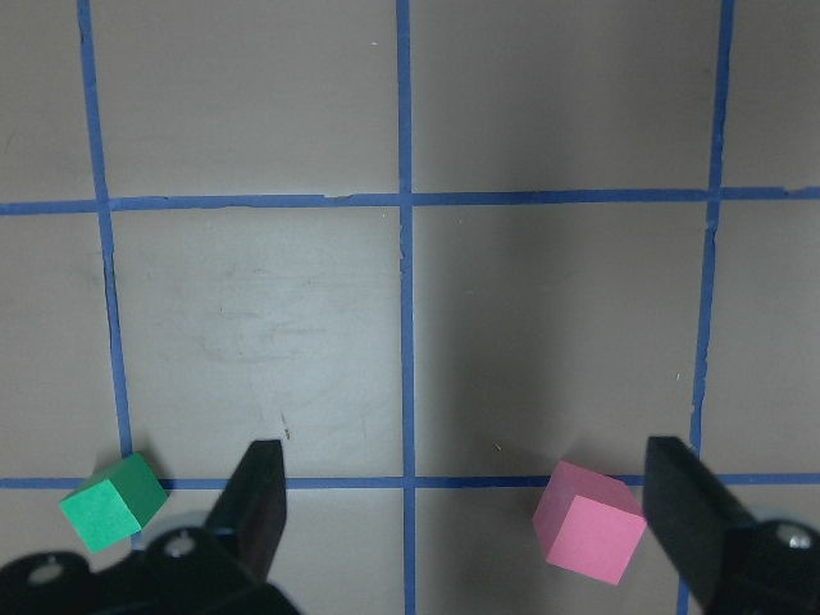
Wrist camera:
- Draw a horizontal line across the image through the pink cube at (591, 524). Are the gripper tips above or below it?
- above
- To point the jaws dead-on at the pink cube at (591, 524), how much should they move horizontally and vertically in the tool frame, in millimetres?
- 109 millimetres to the right; 178 millimetres down
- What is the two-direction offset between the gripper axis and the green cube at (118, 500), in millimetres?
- 246 millimetres to the left; 167 millimetres down
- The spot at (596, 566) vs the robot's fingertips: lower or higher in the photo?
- lower
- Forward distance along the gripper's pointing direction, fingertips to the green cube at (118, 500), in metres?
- approximately 0.260 metres
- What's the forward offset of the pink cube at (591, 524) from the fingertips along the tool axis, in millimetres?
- approximately 253 millimetres
